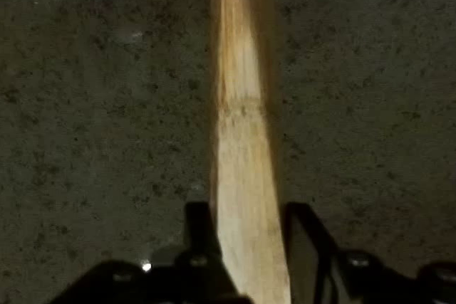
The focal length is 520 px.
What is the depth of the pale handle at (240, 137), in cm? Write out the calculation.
Actual size ~ 2.0 cm
Endpoints: (212, 139), (272, 136)
Size in the image = sqrt((272 - 212)**2 + (139 - 136)**2) = 60 px
Depth = focal length * actual size / size in the image = 520 * 2.0 / 60 = 17.3 cm
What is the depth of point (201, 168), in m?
0.48
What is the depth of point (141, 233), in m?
0.49
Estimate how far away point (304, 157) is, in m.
0.49
